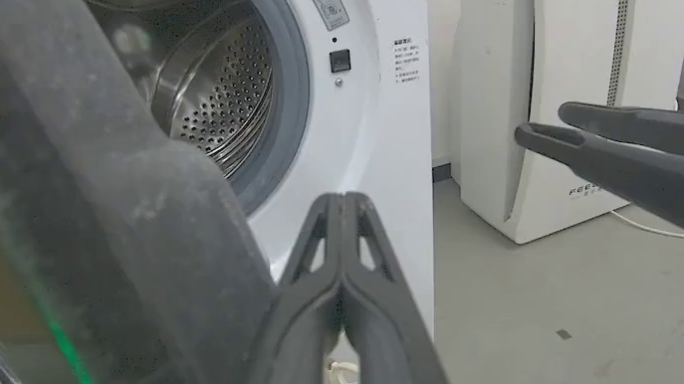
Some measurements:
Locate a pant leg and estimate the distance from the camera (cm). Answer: Not in the image.
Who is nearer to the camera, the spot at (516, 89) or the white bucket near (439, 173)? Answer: Not in this picture.
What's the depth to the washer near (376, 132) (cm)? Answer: 53 cm.
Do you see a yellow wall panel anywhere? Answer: No.
